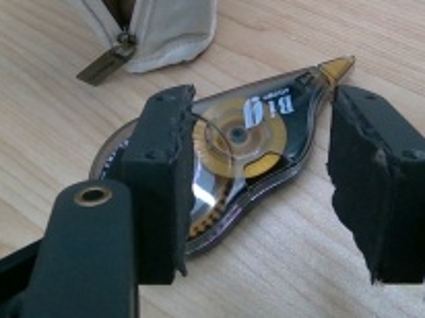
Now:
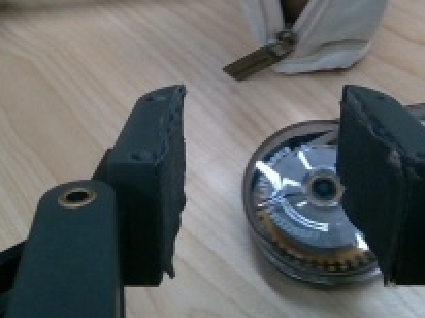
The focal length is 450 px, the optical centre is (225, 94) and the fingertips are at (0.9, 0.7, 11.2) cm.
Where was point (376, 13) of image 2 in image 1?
[202, 7]
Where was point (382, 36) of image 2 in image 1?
[225, 26]
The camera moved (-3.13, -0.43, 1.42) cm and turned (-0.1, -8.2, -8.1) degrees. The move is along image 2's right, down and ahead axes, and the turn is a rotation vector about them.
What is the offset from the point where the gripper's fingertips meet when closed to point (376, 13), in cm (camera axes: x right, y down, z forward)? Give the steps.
Same point in image 1: (202, 7)
Lens distortion: small
With the camera's turn undone = (202, 7) rotated by (0.1, 8.2, 8.1) degrees = (279, 8)
Shift in x = 279 − 376 = -97 px
Pixels from centre = 279 − 225 = 54 px
Depth = (focal length × move right − pixels from centre × move ahead) / shift = (450 × (-3.13) − 54 × 1.42) / (-97) = (-1408.5 − 76.68) / (-97) = -1485.18 / (-97) = 15.3 cm
Right of the camera = (x − centre x) × depth / focal length = (376 − 225) × 15.3 / 450 = 5.1 cm
Down from the camera = (y − centre y) × depth / focal length = (13 − 94) × 15.3 / 450 = -2.8 cm
From the fingertips = (right, down, depth) − fingertips = (5.1, -2.8, 15.3) − (0.9, 0.7, 11.2) = (4.2, -3.5, 4.1) cm
If I closed now, would that point be between the fingertips? no
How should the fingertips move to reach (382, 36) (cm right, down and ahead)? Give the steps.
Same point in image 1: (225, 26)
Lens distortion: small
With the camera's turn undone = (225, 26) rotated by (0.1, 8.2, 8.1) degrees = (299, 30)
Shift in x = 299 − 382 = -83 px
Pixels from centre = 299 − 225 = 74 px
Depth = (focal length × move right − pixels from centre × move ahead) / shift = (450 × (-3.13) − 74 × 1.42) / (-83) = (-1408.5 − 105.08) / (-83) = -1513.58 / (-83) = 18.2 cm
Right of the camera = (x − centre x) × depth / focal length = (382 − 225) × 18.2 / 450 = 6.3 cm
Down from the camera = (y − centre y) × depth / focal length = (36 − 94) × 18.2 / 450 = -2.3 cm
From the fingertips = (right, down, depth) − fingertips = (6.3, -2.3, 18.2) − (0.9, 0.7, 11.2) = (5.4, -3.0, 7.0) cm
If I closed now, would that point be between the fingertips? no
